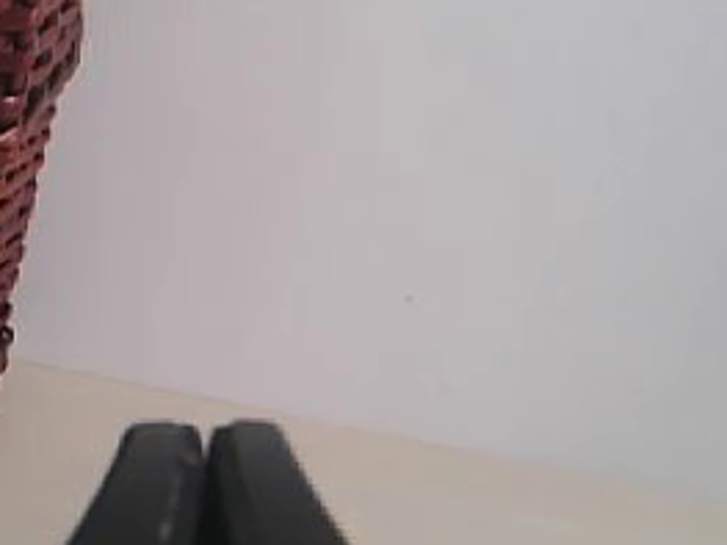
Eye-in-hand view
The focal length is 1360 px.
**So is point <324, 319> further from the camera than 370 millimeters, would you say?**
Yes

**How far away from the viewer does point <526, 527> sit?**
696 millimeters

**Tell me if point <106, 156> is beyond 390 millimeters from the camera.**
Yes

**In this picture, how far from the camera is point <639, 167>?**
690 millimeters

**depth from camera for point <136, 192>**
683 millimeters

**Let me know the depth of point <487, 92>.**
669 millimeters

